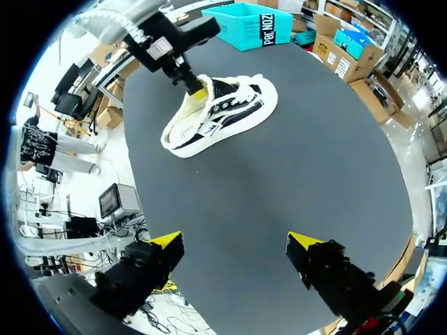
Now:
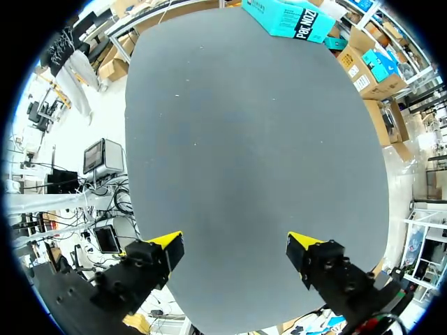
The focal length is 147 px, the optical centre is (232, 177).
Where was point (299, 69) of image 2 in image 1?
[277, 74]
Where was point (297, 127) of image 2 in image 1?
[289, 130]
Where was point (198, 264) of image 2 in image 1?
[223, 284]
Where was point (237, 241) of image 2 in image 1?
[257, 255]
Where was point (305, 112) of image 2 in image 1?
[293, 113]
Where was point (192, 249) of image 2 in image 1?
[215, 270]
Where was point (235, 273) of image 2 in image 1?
[262, 286]
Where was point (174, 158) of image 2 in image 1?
[182, 188]
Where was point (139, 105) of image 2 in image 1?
[140, 145]
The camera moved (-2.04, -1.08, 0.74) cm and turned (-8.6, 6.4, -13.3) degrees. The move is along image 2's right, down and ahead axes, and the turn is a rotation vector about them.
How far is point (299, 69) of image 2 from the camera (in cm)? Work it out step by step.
Match in image 1: (277, 74)
Lens distortion: too large to triangulate
Depth ≈ 28.0 cm
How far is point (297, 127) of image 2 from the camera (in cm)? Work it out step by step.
Match in image 1: (289, 130)
Lens distortion: too large to triangulate
Depth ≈ 26.8 cm
